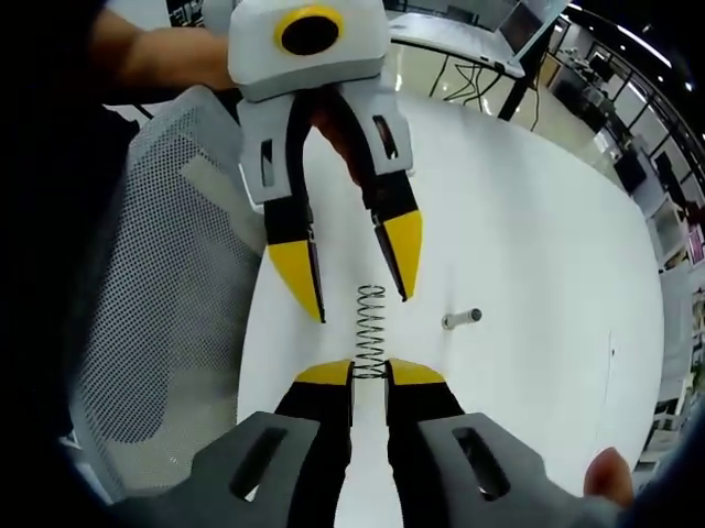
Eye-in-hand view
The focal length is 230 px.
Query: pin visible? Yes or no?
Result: yes
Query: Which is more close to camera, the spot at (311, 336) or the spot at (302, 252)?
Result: The closer one is the spot at (302, 252).
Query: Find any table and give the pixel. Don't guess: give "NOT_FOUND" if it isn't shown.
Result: (530, 243)
